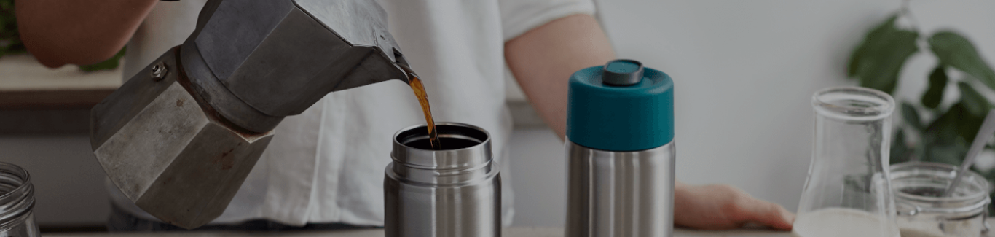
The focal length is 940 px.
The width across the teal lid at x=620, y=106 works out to 3 inches.
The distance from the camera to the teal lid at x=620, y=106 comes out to 26 inches.
